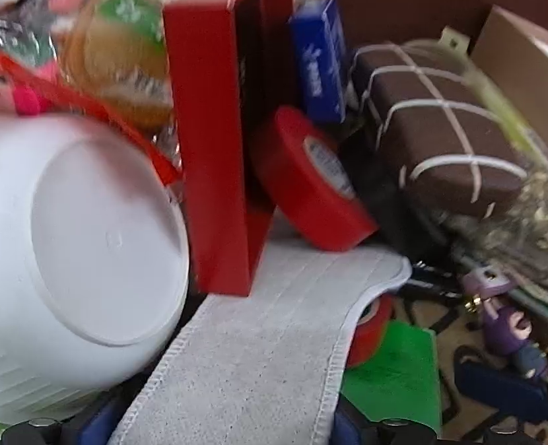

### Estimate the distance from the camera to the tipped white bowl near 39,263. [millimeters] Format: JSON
{"value_mm": 114}

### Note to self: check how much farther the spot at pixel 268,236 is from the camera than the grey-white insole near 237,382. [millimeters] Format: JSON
{"value_mm": 82}

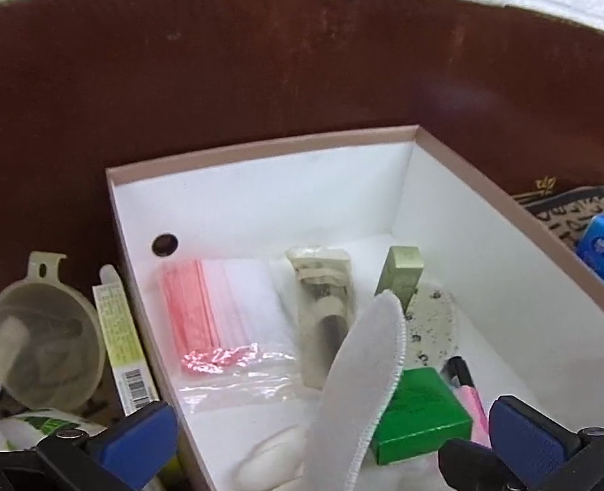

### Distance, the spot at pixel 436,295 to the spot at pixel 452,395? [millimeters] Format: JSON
{"value_mm": 135}

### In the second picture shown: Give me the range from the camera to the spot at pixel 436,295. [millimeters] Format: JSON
{"value_mm": 411}

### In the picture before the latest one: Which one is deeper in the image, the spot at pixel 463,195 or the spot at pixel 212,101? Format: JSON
{"value": "spot at pixel 463,195"}

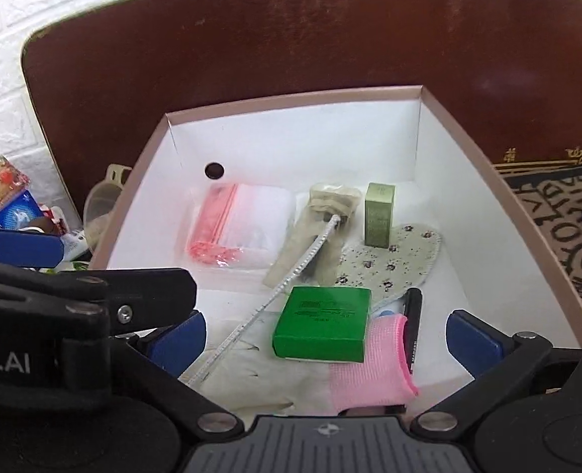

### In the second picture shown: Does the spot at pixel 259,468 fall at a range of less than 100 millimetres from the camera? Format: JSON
{"value": false}

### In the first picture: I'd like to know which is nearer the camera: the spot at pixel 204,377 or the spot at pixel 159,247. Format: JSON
{"value": "spot at pixel 204,377"}

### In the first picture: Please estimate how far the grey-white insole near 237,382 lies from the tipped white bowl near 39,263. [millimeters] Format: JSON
{"value_mm": 63}

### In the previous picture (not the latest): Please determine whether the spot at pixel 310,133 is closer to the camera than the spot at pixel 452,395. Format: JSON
{"value": false}

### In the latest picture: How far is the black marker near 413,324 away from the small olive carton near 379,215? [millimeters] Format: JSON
{"value_mm": 96}

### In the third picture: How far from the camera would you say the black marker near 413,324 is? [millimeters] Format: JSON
{"value_mm": 266}

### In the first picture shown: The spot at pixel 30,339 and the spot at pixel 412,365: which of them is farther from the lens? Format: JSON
{"value": "spot at pixel 412,365"}

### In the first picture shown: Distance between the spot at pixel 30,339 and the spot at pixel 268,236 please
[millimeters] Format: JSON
{"value_mm": 119}

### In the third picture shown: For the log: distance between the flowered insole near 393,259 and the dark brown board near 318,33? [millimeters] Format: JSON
{"value_mm": 217}

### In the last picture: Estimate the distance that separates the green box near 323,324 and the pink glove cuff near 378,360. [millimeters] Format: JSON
{"value_mm": 44}

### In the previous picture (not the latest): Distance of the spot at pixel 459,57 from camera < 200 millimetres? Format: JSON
{"value": false}

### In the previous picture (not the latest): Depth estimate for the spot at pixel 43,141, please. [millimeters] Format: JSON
{"value_mm": 279}

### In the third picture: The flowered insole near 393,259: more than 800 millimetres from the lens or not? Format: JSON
{"value": false}

